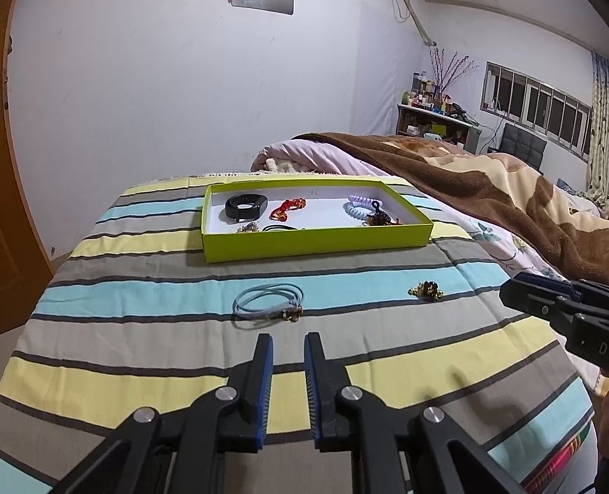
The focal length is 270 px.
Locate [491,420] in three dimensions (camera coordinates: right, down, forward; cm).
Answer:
(14.6, 12.6, 13.5)

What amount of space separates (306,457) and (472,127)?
97.82 inches

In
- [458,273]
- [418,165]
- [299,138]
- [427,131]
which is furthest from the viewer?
[427,131]

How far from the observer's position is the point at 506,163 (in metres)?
0.72

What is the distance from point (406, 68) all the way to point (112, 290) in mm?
2724

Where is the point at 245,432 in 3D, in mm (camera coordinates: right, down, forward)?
(-16, 51, 60)

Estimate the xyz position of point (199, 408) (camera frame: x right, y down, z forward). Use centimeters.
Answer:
(-3.0, 4.6, 6.2)

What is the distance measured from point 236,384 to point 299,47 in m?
1.73

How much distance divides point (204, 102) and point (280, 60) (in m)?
0.51

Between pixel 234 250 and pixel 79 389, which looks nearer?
pixel 79 389

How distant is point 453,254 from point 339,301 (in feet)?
0.62

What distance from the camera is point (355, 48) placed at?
60.45 inches

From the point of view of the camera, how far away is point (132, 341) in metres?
0.17

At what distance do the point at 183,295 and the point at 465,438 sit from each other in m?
0.23

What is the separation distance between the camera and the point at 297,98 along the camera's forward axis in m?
1.47

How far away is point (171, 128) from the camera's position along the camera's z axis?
1089mm

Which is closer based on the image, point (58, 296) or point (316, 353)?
point (316, 353)

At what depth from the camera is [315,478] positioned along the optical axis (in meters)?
0.11

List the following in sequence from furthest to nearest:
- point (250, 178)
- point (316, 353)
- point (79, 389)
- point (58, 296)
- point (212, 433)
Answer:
point (250, 178), point (58, 296), point (79, 389), point (316, 353), point (212, 433)

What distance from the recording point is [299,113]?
153.2 cm

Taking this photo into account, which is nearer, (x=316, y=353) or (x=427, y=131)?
(x=316, y=353)

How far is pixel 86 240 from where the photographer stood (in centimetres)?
28.4

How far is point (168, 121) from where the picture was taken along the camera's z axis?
1060 mm
